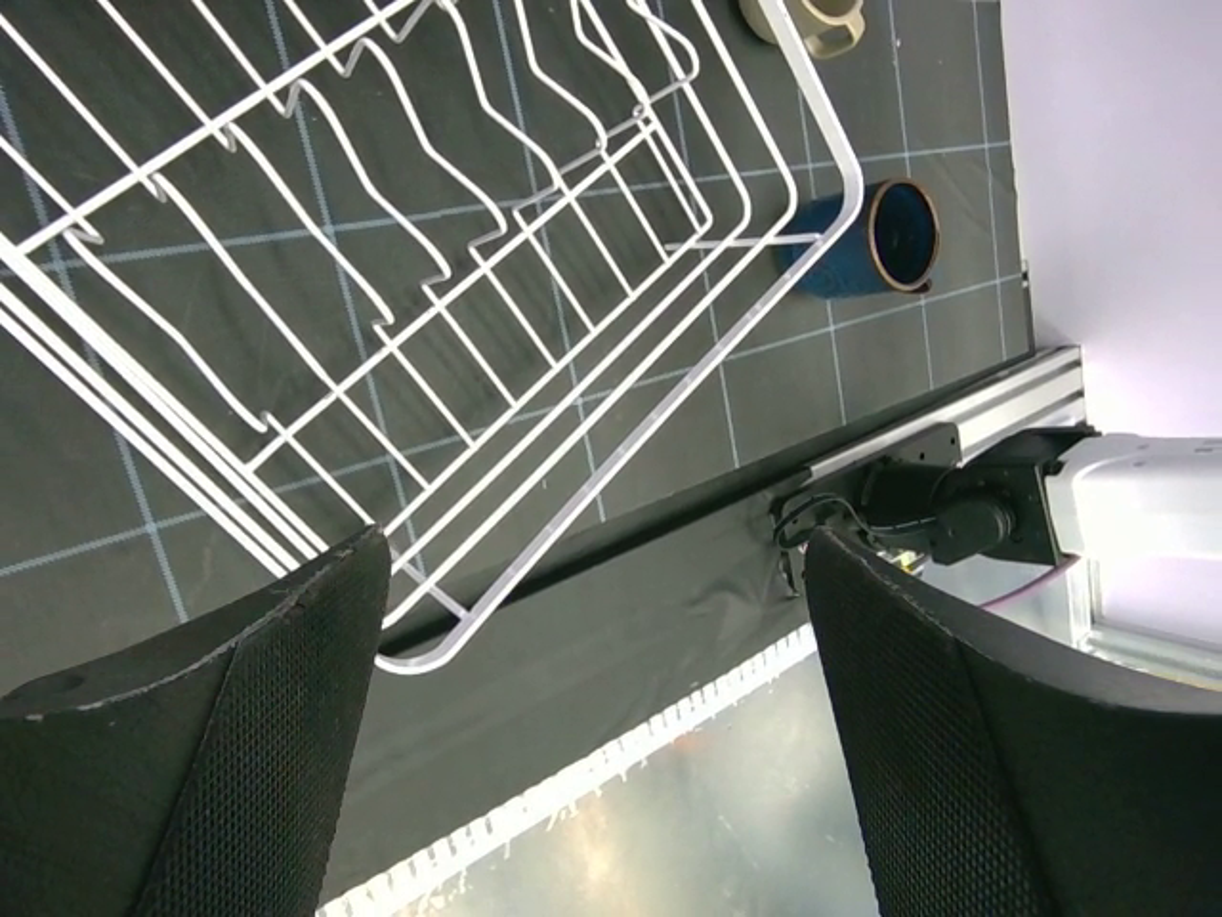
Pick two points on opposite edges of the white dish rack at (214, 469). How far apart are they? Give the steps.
Actual size ~ 28.5 cm
Opposite edges: (14, 337), (743, 337)
Size in the image = 743 - 14 = 729 px
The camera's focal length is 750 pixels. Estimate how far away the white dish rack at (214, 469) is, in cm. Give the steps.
Distance from the camera = focal length * actual size / size in the image = 750 * 28.5 / 729 = 29.3 cm
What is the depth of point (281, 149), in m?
0.326
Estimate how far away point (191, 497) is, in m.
0.313
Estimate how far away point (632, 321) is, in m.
0.431
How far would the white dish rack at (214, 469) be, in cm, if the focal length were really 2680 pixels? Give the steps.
Distance from the camera = focal length * actual size / size in the image = 2680 * 28.5 / 729 = 104.8 cm
